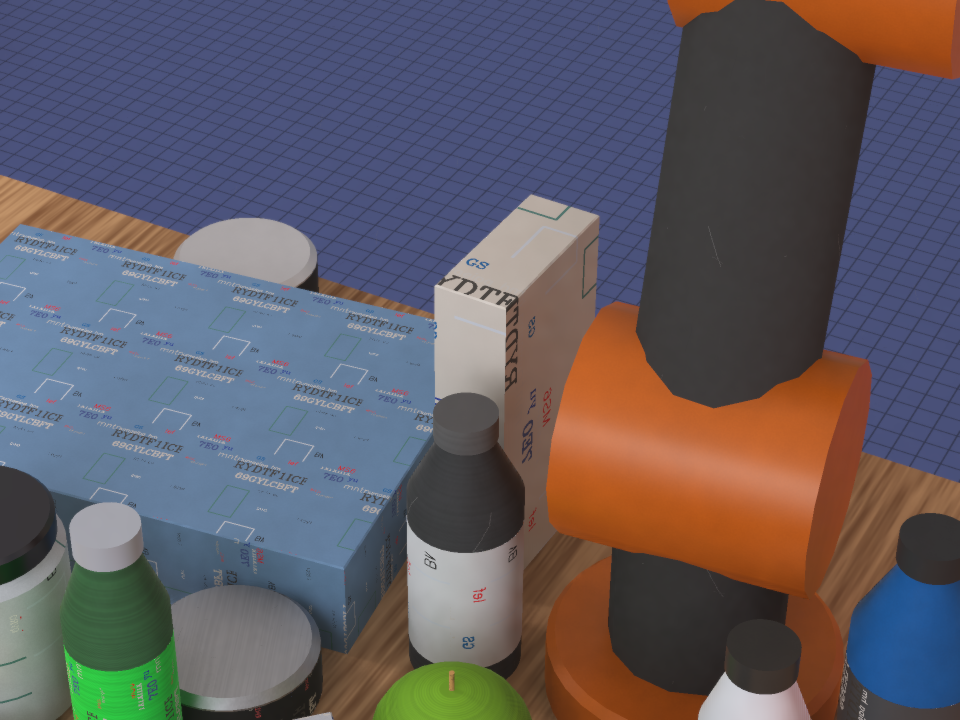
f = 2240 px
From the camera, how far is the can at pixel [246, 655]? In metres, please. 1.050 m
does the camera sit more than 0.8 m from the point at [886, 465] yes
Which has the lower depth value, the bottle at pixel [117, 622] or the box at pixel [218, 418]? the bottle
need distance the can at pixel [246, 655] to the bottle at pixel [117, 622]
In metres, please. 0.113 m
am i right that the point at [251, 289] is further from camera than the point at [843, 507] yes
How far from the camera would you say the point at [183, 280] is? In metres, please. 1.261 m
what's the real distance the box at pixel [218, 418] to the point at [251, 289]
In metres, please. 0.118 m
